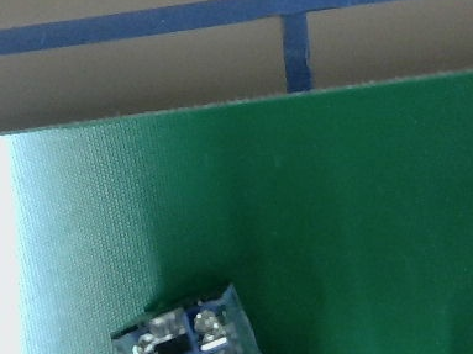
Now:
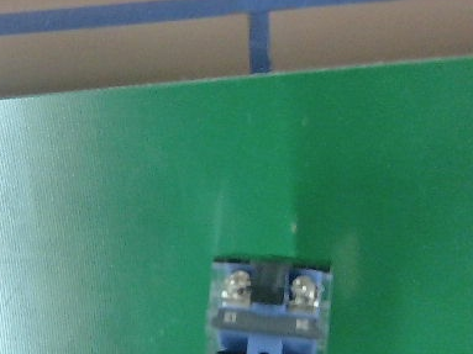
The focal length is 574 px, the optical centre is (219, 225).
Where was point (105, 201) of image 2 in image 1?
[115, 258]
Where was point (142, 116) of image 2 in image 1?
[158, 150]
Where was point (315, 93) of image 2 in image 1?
[379, 111]
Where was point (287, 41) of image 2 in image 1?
[328, 47]
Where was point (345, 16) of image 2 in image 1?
[398, 14]
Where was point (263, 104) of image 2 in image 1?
[312, 128]
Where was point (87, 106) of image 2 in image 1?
[88, 140]
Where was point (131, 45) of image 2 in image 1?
[143, 60]
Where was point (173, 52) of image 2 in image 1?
[193, 67]
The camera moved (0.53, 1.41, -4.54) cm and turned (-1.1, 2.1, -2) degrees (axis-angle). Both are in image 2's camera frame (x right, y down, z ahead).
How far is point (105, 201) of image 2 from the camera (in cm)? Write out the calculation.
Same point in image 1: (115, 258)
Lens distortion: small
Without the rotation = (115, 258) rotated by (1.1, -2.1, 2) degrees = (92, 243)
Shift in y = 243 − 201 = 42 px
Pixels from centre = 243 − 225 = 18 px
Depth = (focal length × move down − pixels from centre × move ahead) / shift = (574 × 1.41 − 18 × (-4.54)) / 42 = (809.34 − (-81.72)) / 42 = 891.06 / 42 = 21.2 cm
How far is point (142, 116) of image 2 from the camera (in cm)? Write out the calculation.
Same point in image 1: (158, 150)
Lens distortion: small
Without the rotation = (158, 150) rotated by (1.1, -2.1, 2) degrees = (139, 136)
Shift in y = 136 − 116 = 20 px
Pixels from centre = 136 − 225 = -89 px
Depth = (focal length × move down − pixels from centre × move ahead) / shift = (574 × 1.41 − (-89) × (-4.54)) / 20 = (809.34 − 404.06) / 20 = 405.28 / 20 = 20.3 cm
